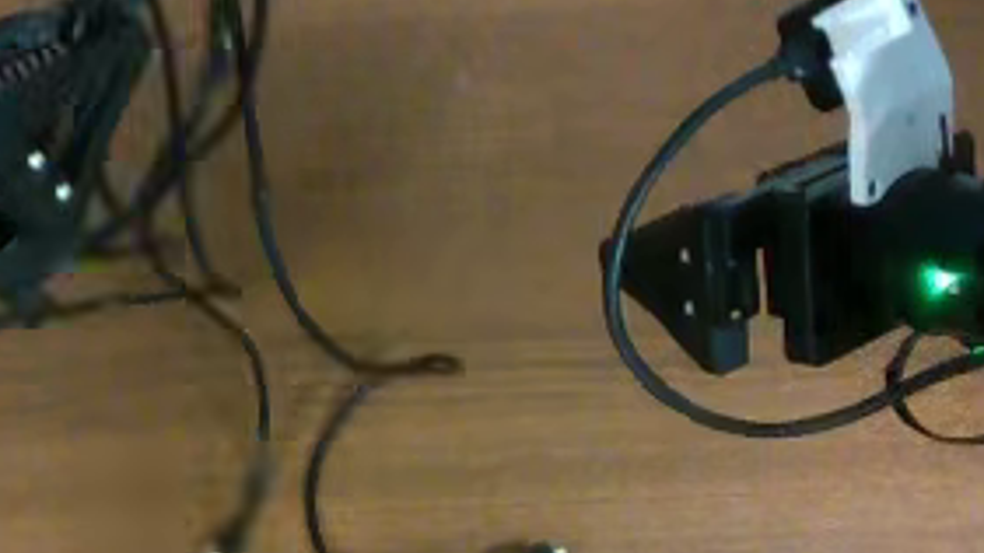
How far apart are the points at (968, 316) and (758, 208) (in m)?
0.08
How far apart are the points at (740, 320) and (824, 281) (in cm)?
3.2
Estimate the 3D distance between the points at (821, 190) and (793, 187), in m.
0.01
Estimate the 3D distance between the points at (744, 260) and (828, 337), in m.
0.04
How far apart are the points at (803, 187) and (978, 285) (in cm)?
6.9
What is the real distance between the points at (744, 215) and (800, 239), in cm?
2.1
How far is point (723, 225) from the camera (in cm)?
57.0
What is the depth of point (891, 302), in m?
0.58
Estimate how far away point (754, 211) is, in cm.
57.9
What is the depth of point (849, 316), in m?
0.59
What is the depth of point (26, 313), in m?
0.54
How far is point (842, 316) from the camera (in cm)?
58.8
